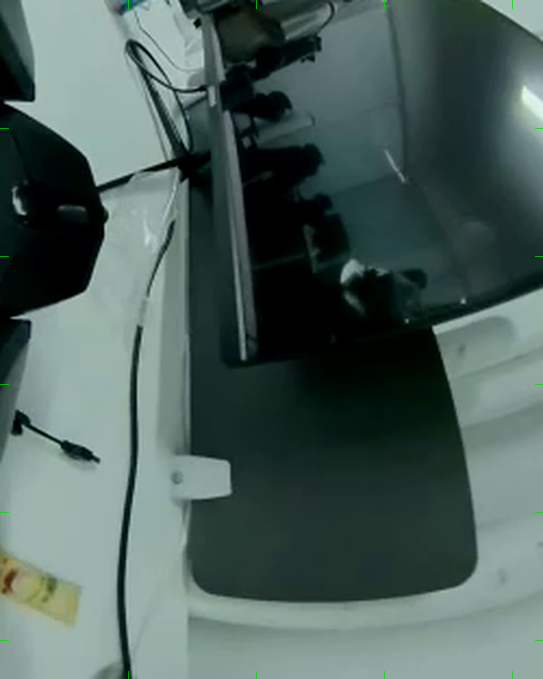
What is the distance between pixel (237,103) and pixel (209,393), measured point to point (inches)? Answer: 12.2
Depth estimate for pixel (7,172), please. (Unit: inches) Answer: 2.5
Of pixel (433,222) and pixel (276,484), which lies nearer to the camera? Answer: pixel (433,222)
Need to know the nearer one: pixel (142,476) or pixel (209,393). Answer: pixel (142,476)
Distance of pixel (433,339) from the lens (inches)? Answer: 11.4
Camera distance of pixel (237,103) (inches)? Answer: 11.3
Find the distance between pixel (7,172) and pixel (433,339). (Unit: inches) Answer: 12.3
